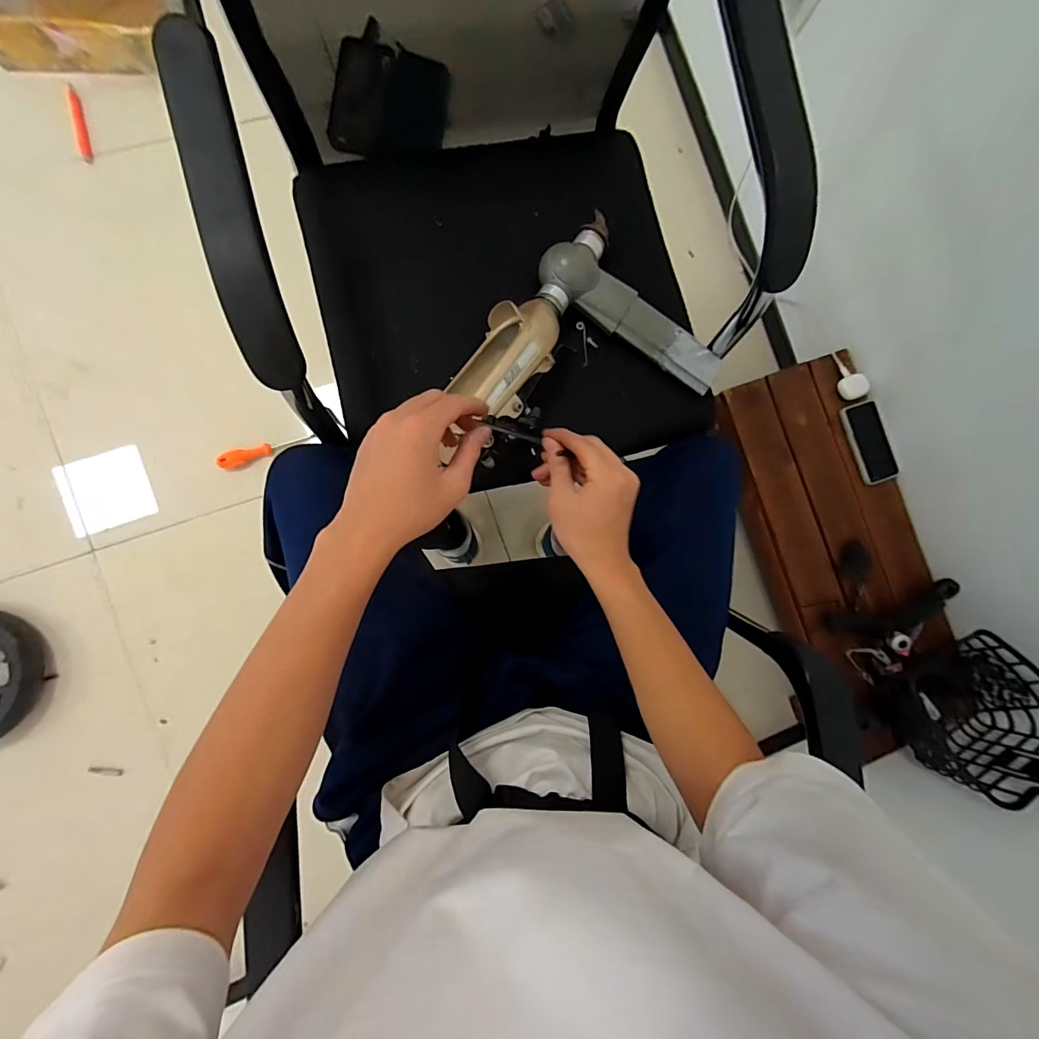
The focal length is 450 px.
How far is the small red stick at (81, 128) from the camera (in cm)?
97.3
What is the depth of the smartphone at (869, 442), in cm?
91.6
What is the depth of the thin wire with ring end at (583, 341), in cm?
58.3
